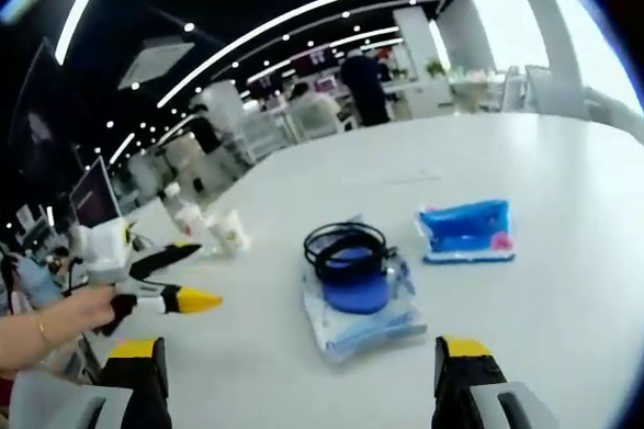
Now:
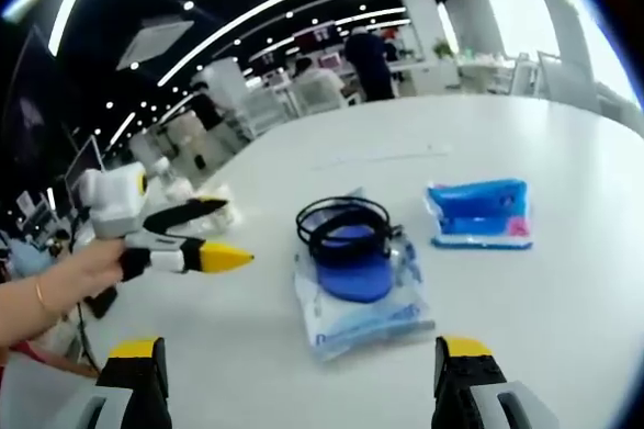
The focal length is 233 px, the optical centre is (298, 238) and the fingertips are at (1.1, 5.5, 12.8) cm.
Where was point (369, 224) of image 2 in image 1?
[367, 246]
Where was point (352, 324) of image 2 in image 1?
[356, 331]
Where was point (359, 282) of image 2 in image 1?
[360, 297]
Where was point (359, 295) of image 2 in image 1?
[360, 308]
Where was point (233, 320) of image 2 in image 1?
[246, 334]
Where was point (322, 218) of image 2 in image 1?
[325, 243]
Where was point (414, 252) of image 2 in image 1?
[407, 270]
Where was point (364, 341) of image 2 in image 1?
[366, 345]
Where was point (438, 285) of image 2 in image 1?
[430, 297]
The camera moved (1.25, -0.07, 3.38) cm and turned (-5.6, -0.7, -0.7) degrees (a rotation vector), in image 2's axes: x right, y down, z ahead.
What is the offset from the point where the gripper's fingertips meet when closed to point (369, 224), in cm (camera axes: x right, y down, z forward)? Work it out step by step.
In image 1: (367, 246)
Lens distortion: small
Corrected for the turn = (367, 246) rotated by (5.6, 0.7, 0.7) degrees = (370, 224)
Shift in x = 370 - 369 = 1 px, too small to triangulate
Depth: about 26.6 cm
Right of the camera: about 8.3 cm
Down from the camera: about -1.7 cm
From the fingertips = (right, down, depth) - fingertips = (8.3, -1.7, 26.6) - (1.1, 5.5, 12.8) = (7.2, -7.2, 13.8) cm
Would closing now pinch that exact spot? no
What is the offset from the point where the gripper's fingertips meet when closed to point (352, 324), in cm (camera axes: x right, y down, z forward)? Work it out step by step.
In image 1: (356, 331)
Lens distortion: too large to triangulate
Depth: about 18.2 cm
Right of the camera: about 4.5 cm
Down from the camera: about 7.2 cm
From the fingertips = (right, down, depth) - fingertips = (4.5, 7.2, 18.2) - (1.1, 5.5, 12.8) = (3.4, 1.7, 5.4) cm
Would closing now pinch that exact spot? no
